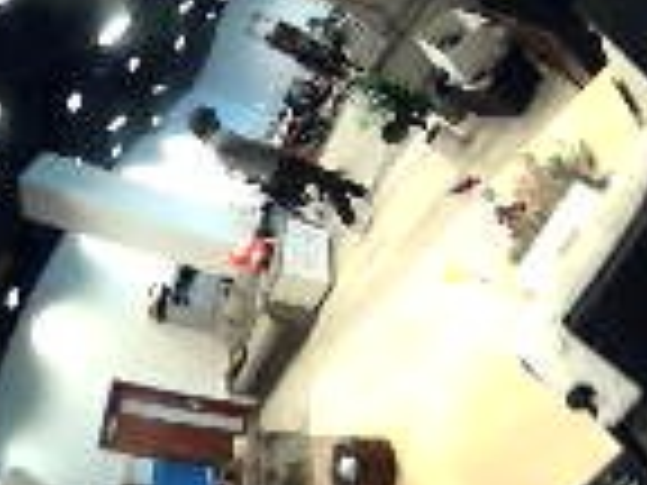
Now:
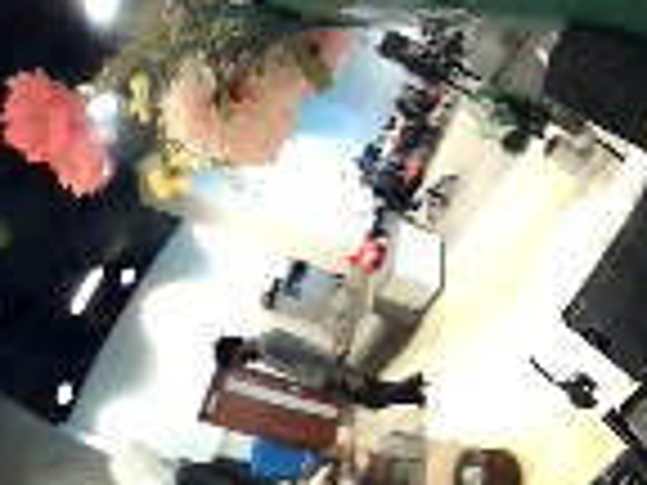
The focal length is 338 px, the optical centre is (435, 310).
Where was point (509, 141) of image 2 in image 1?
[390, 131]
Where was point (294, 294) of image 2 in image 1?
[183, 302]
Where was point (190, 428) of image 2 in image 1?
[88, 460]
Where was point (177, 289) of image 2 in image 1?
[63, 309]
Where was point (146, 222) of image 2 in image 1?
[27, 237]
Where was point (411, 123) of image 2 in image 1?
[299, 117]
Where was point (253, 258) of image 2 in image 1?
[141, 267]
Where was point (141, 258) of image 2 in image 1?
[24, 278]
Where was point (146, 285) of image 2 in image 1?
[30, 307]
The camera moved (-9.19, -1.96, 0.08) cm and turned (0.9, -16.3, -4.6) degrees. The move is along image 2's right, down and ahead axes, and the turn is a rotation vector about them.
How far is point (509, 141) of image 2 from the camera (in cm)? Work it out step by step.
Same point in image 1: (390, 131)
Lens distortion: too large to triangulate
Estimated depth ≈ 176.3 cm
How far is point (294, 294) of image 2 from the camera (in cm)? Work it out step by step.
Same point in image 1: (183, 302)
Lens distortion: too large to triangulate
Estimated depth ≈ 460.9 cm
